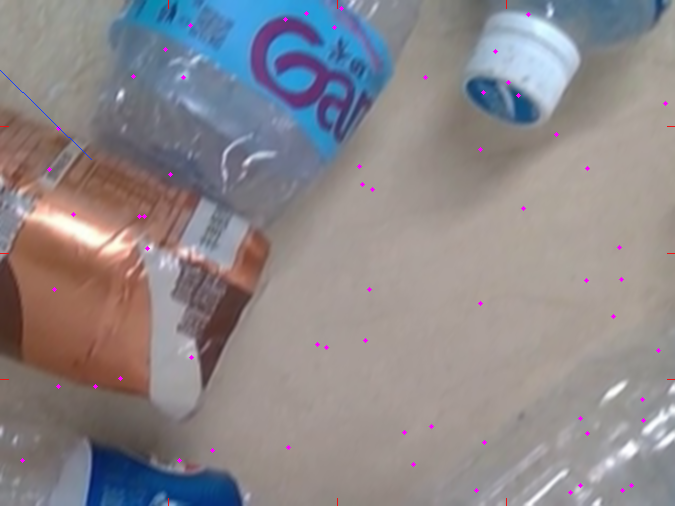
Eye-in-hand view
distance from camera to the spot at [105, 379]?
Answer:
19.4 cm
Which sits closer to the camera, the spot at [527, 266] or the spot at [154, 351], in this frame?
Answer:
the spot at [154, 351]
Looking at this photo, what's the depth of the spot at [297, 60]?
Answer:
21.7 cm
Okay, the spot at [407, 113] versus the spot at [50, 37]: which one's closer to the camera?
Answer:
the spot at [50, 37]
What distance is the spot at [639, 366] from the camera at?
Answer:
26.8 cm
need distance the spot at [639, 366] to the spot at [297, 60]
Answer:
14.6 cm
